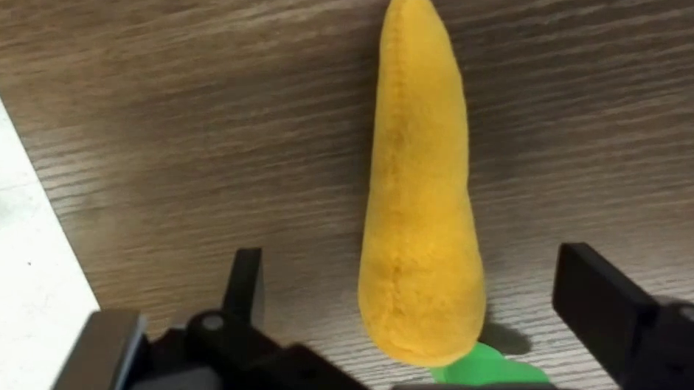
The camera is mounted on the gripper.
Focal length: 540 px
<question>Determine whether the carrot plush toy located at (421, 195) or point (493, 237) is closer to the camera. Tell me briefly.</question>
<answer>The carrot plush toy located at (421, 195), I think.</answer>
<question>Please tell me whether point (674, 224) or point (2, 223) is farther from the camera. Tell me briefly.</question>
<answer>Point (2, 223) lies farther out.</answer>
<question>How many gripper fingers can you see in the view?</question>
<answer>Two</answer>
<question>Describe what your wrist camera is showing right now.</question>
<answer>A soft yellow-orange plush shaped like a carrot, with a bit of green at its wide end, lies on a dark brown wood-grain surface. Your two black gripper fingers are visible at the lower left and lower right, on either side of it. Part of a white surface shows along the left edge.</answer>
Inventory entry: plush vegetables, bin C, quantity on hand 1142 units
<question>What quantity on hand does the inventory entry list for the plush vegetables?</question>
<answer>1142 units</answer>
